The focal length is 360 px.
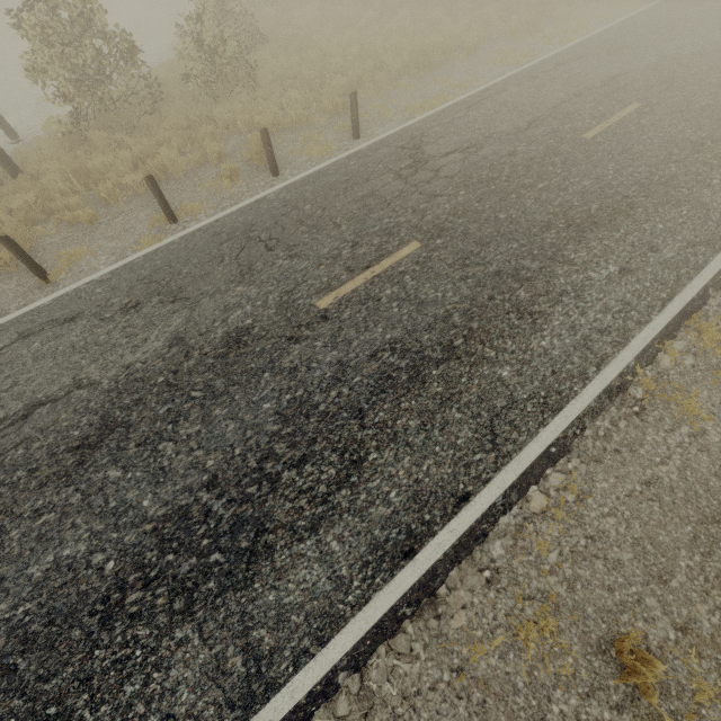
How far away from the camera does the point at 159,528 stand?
411cm

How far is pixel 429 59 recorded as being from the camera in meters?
11.2

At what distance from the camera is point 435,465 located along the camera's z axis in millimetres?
4363

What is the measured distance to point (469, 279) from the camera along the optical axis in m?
5.92

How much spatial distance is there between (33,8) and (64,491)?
11.5 meters

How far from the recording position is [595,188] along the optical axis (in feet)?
23.1

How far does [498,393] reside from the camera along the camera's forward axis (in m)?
4.82

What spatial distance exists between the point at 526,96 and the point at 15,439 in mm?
12916

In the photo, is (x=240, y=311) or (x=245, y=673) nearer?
(x=245, y=673)

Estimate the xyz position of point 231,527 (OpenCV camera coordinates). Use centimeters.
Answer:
(-146, 190, 409)

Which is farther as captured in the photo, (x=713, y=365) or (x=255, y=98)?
(x=255, y=98)

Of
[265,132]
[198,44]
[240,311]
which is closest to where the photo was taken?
[240,311]

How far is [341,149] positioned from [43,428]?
8.38 m

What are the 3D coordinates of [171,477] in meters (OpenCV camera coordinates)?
(-2.32, 1.43, 4.43)

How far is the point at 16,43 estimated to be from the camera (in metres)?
18.1

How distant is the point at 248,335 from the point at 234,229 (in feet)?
9.43

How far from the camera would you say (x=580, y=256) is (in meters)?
6.09

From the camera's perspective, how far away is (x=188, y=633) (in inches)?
141

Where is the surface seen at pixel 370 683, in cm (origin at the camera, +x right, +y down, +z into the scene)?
(9, 309, 345)

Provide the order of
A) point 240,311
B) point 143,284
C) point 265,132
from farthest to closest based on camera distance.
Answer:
point 265,132
point 143,284
point 240,311

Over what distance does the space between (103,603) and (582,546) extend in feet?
16.9

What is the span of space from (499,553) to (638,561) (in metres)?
1.45

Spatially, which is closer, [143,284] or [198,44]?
[143,284]
